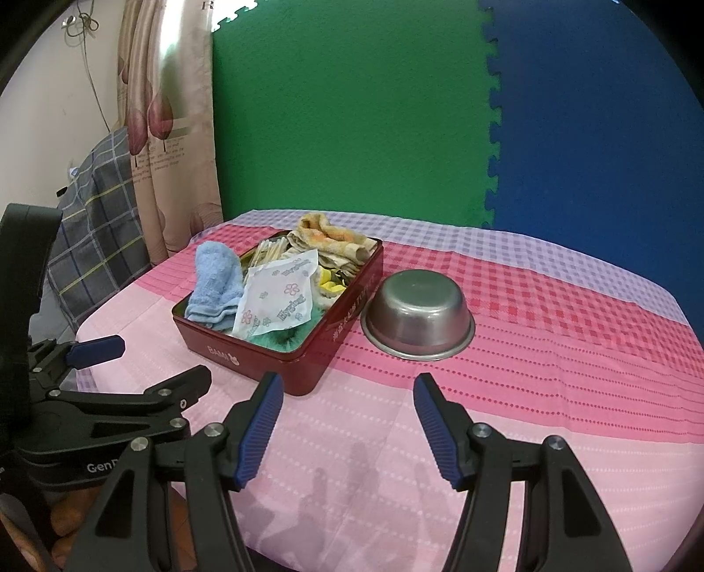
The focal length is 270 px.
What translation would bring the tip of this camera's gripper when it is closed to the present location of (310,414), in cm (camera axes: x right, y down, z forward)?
(-3.1, 5.5, 7.7)

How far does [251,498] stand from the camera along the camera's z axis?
0.14m

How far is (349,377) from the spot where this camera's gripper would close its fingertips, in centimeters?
11.2

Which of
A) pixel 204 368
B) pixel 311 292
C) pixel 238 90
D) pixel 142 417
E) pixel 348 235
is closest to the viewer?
pixel 142 417

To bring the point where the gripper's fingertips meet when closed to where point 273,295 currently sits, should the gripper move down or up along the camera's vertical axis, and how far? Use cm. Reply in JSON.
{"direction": "up", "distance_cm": 4.3}

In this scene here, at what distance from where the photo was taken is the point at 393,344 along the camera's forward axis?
10.22 inches

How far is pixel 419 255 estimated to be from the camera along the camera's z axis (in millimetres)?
431

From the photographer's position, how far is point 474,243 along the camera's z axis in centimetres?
46.1

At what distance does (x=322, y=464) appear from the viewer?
0.17 meters

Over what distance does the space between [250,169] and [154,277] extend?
43.7 cm

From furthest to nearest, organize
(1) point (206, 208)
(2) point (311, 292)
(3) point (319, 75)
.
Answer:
(1) point (206, 208), (3) point (319, 75), (2) point (311, 292)

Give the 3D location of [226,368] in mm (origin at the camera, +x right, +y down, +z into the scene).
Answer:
(-123, 67, 249)

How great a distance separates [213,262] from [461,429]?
0.29 meters

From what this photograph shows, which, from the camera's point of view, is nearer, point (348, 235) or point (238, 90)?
point (348, 235)

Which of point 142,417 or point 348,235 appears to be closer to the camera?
point 142,417

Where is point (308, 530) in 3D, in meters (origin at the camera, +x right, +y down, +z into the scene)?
(-0.025, 0.147, 0.126)

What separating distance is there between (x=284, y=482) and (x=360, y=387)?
10.5 cm

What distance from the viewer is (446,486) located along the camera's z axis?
0.14 meters

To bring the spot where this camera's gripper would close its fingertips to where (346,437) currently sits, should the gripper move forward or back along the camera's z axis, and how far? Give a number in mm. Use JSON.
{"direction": "forward", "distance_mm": 58}

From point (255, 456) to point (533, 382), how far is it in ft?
0.81

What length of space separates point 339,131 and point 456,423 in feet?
2.08

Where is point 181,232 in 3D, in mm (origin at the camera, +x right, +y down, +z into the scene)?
(-477, -204, 654)

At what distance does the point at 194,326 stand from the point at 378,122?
1.746ft

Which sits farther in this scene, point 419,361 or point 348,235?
point 348,235

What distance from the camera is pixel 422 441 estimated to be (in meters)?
0.18

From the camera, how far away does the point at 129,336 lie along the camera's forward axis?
0.960 ft

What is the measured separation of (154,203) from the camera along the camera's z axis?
563 millimetres
